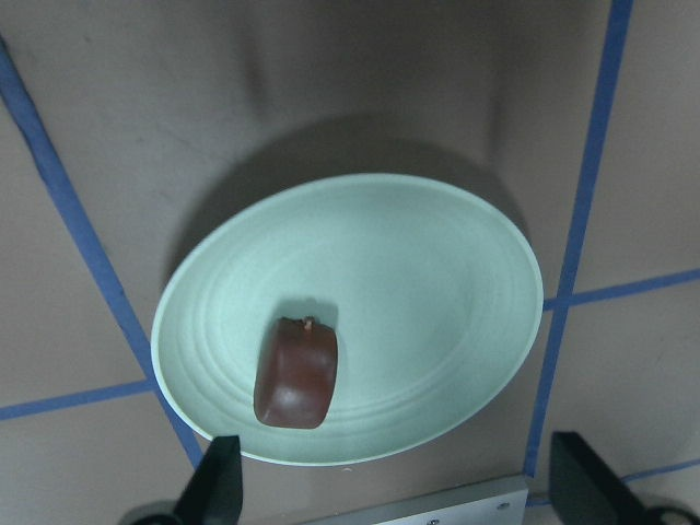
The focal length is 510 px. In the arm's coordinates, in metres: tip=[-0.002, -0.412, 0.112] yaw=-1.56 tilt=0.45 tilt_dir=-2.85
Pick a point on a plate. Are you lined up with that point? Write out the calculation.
Plate: pixel (423, 279)
Going straight down, the gripper lands at: (346, 262)
Offset right in the image ~ 0.042 m
Offset up in the image ~ -0.016 m
Image right, in the arm's axes = (cos(yaw), sin(yaw)) = (cos(-1.56), sin(-1.56)) = (0.011, -1.000)
Image up, in the arm's axes = (-sin(yaw), cos(yaw)) = (1.000, 0.011)
Move = offset right * image right + offset up * image up = 0.042 * (0.011, -1.000) + (-0.016) * (1.000, 0.011) = (-0.016, -0.042) m
Target = tip + move = (-0.002, -0.412) + (-0.016, -0.042) = (-0.018, -0.454) m
Length of the move = sqrt((-0.016)**2 + (-0.042)**2) = 0.045 m
Lined up (within 0.02 m)? 0.045 >= 0.02, so no
